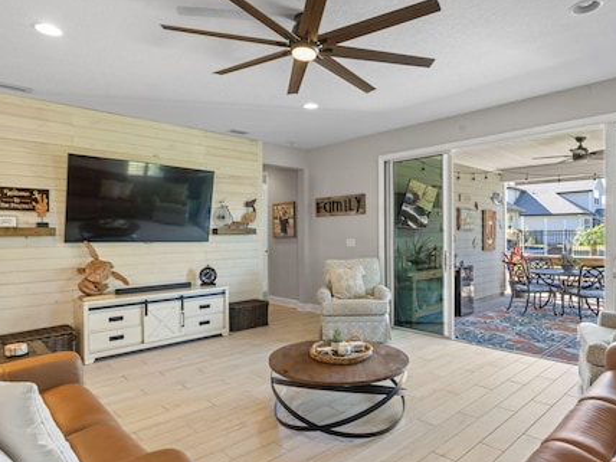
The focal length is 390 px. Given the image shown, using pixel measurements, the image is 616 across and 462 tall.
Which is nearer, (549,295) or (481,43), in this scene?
(481,43)

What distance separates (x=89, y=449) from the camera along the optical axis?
1.56 meters

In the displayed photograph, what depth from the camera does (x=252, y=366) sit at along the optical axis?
12.5ft

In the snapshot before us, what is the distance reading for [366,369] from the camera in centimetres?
254

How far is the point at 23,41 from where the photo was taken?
2895 mm

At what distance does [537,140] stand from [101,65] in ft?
16.9

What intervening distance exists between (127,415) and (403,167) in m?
4.21

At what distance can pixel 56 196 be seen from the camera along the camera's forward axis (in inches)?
169

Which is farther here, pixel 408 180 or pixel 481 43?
pixel 408 180

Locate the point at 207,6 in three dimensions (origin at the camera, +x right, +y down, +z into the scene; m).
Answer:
(-0.62, -1.40, 2.43)

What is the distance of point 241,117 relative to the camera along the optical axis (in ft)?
15.4

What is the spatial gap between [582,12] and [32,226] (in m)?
5.09

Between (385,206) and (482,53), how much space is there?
2.67 meters

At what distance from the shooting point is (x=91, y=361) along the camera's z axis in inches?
158

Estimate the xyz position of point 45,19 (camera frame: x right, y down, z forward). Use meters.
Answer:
(-1.72, -1.39, 2.61)

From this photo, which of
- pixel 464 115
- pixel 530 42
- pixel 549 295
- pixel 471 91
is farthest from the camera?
pixel 549 295

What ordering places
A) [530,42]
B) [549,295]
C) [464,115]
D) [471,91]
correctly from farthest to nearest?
[549,295] → [464,115] → [471,91] → [530,42]

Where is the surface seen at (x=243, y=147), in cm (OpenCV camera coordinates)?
(-93, -122, 571)

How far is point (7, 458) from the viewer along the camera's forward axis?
113 centimetres

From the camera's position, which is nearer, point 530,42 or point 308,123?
point 530,42

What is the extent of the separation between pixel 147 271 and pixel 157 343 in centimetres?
92

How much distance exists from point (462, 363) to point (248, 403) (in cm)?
217

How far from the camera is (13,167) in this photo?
4.04 metres
